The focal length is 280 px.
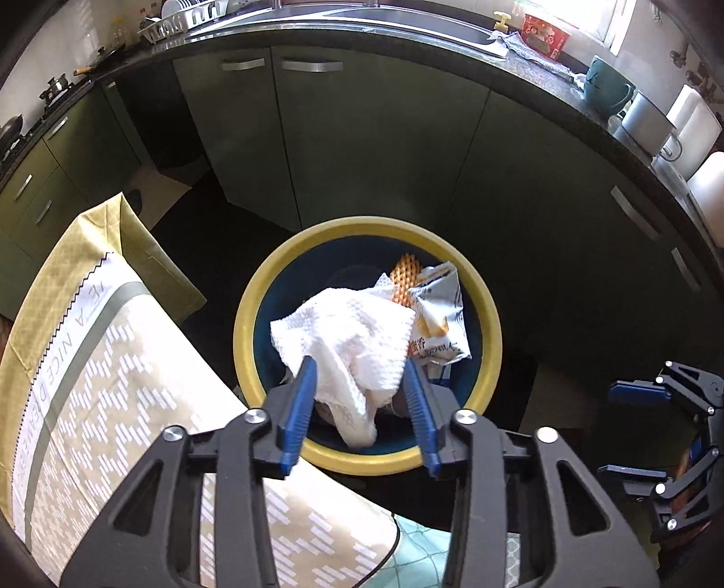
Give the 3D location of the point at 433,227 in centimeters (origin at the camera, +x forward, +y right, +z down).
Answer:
(58.7, 16.3, -15.3)

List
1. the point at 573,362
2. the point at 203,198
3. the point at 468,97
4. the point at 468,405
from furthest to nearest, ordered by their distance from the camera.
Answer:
the point at 203,198 > the point at 573,362 > the point at 468,97 > the point at 468,405

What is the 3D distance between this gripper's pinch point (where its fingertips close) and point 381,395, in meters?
0.076

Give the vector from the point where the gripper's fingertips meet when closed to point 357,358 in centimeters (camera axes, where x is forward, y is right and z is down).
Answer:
(6.6, -0.1, 0.9)

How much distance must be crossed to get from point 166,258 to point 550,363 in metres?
1.094

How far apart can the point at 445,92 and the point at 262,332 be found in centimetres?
40.1

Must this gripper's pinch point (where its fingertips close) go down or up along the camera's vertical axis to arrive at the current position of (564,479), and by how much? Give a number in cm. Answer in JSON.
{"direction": "down", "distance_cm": 1.6}

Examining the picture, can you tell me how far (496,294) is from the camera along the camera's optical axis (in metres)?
0.657

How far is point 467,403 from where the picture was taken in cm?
20.9

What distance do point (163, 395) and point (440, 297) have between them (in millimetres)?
227

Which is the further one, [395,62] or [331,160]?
[331,160]

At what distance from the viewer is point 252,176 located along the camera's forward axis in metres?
0.776

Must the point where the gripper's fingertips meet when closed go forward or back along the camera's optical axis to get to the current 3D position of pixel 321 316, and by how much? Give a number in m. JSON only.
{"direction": "forward", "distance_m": 0.074}

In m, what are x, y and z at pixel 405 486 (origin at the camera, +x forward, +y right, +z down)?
(0.683, 0.138, 0.567)

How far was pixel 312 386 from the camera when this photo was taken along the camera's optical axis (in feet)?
0.351

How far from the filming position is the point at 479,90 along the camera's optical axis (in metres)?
0.281

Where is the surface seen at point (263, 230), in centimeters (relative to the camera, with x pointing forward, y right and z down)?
(100.0, -36.5, -25.1)

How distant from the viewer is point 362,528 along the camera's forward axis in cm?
12.7

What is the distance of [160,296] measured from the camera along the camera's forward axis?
1.242ft

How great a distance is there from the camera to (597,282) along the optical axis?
422 mm

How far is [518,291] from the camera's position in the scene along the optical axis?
59.8 cm

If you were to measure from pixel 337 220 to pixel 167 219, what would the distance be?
123.0cm

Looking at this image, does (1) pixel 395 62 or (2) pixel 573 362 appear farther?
(2) pixel 573 362

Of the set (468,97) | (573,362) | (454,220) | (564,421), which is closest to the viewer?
(468,97)

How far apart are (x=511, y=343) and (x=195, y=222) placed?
132.7 centimetres

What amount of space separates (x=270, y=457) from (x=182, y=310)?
0.486 meters
